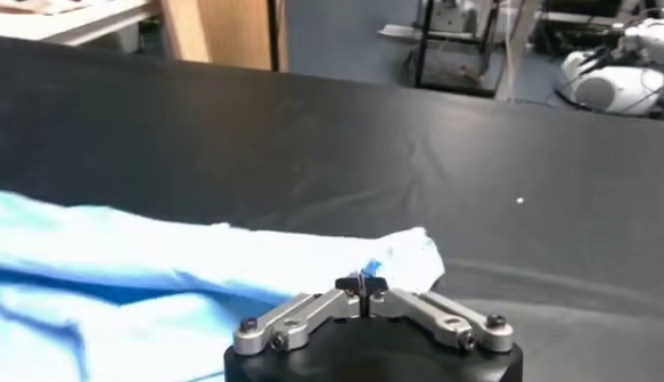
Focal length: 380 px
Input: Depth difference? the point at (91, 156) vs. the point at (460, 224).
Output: Depth difference is 72mm.
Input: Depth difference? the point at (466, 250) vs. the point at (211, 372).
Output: Depth difference is 86mm.
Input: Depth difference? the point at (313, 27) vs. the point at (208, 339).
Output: Depth difference is 3304mm.
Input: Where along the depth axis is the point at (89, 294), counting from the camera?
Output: The camera is 283mm from the point at (89, 294).
